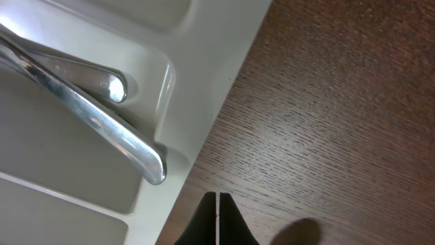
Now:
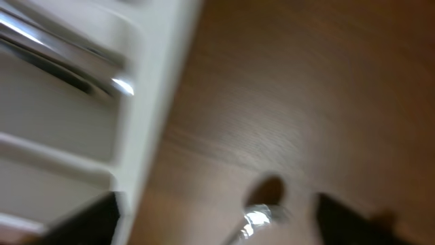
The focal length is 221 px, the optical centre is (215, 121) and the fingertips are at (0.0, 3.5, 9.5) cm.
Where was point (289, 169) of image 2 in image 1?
[334, 218]
